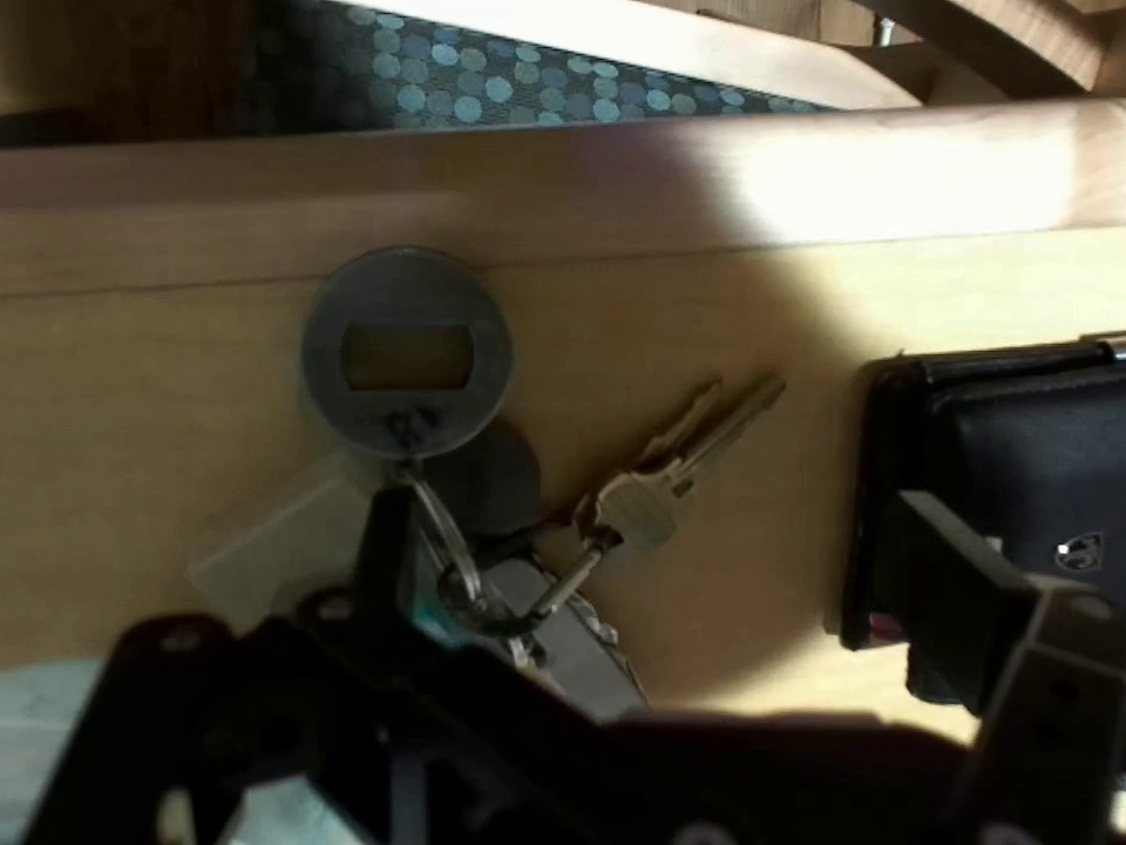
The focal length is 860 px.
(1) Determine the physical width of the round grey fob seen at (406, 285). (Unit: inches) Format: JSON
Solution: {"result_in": 1.8}
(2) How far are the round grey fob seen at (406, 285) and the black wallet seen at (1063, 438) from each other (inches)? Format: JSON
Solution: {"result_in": 6.2}
